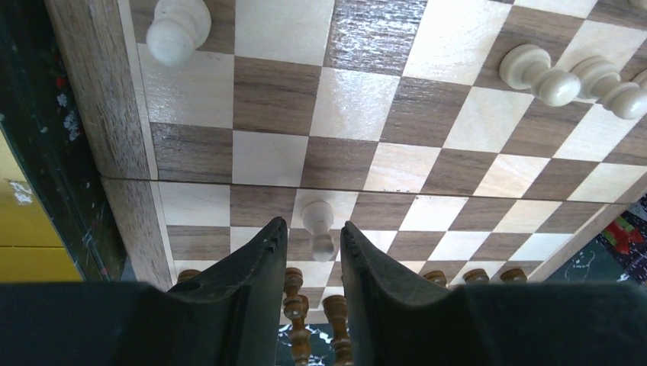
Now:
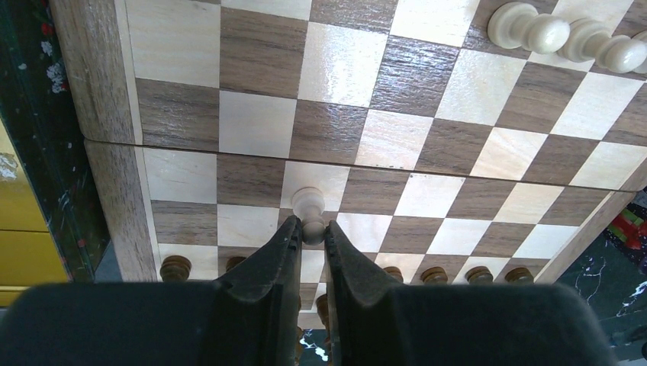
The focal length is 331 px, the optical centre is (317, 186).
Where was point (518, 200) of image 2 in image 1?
[517, 214]
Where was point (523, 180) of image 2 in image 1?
[523, 197]
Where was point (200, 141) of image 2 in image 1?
[213, 175]
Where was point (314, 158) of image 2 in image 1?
[325, 186]
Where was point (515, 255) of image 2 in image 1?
[511, 258]
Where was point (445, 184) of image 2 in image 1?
[449, 203]
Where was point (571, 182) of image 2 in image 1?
[569, 198]
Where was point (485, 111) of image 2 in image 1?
[492, 141]
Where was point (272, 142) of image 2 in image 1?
[284, 174]
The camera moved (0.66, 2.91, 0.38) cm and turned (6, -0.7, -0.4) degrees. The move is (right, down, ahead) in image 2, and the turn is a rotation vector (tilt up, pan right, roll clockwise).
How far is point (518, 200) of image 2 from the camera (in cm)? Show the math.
Same point in image 1: (517, 214)
Lens distortion: small
Corrected for the turn = (517, 214) rotated by (-6, 0.7, 0.4) degrees = (525, 251)
Parallax in y = 251 - 200 = 51 px
Pixels from centre = 251 - 186 = 65 px
Depth = (focal length × move down - pixels from centre × move ahead) / parallax = (331 × 2.91 - 65 × 0.38) / 51 = (963.21 - 24.7) / 51 = 938.51 / 51 = 18.4 cm
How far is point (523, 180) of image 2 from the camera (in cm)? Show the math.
Same point in image 1: (523, 197)
Lens distortion: small
Corrected for the turn = (523, 197) rotated by (-6, 0.7, 0.4) degrees = (530, 234)
Parallax in y = 234 - 180 = 54 px
Pixels from centre = 234 - 186 = 48 px
Depth = (focal length × move down - pixels from centre × move ahead) / parallax = (331 × 2.91 - 48 × 0.38) / 54 = (963.21 - 18.24) / 54 = 944.97 / 54 = 17.5 cm
